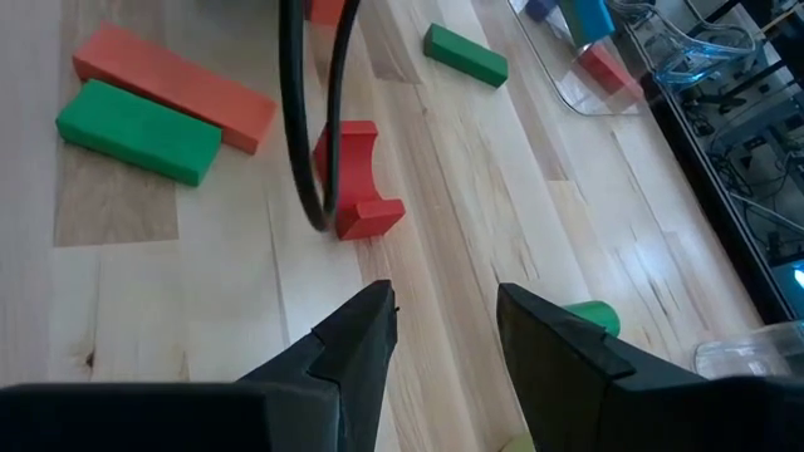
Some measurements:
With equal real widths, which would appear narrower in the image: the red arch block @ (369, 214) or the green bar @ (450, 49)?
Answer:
The green bar.
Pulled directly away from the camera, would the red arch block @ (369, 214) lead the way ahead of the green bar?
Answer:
No.
